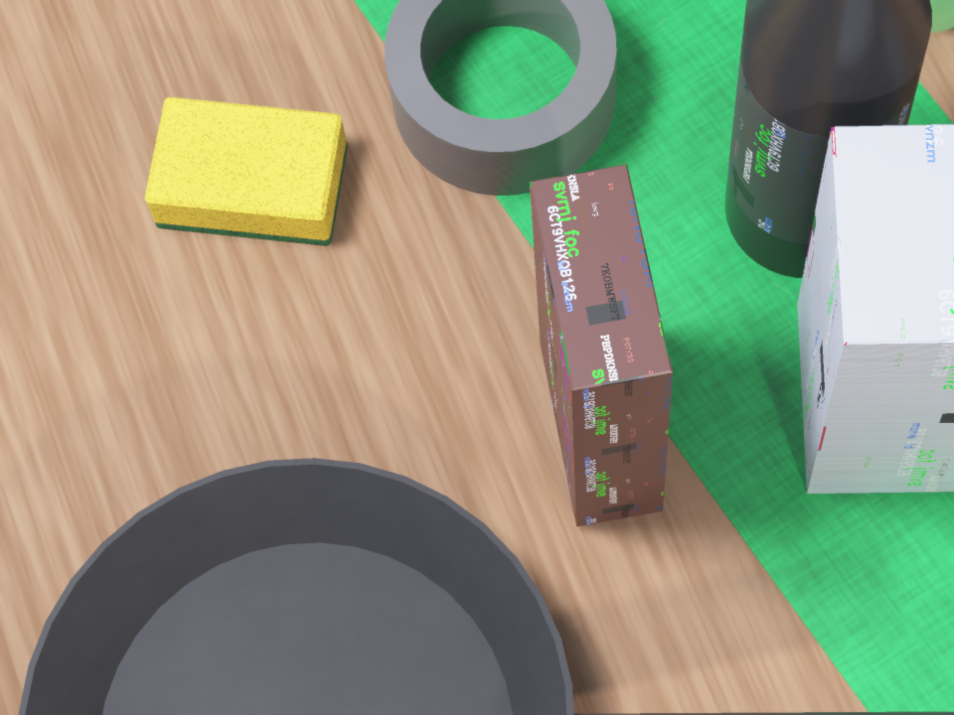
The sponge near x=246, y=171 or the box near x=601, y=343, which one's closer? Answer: box
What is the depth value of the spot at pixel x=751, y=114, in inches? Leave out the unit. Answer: 41.3
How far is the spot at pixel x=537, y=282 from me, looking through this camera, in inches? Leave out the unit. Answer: 42.5
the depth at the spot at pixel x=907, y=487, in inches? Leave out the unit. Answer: 43.9
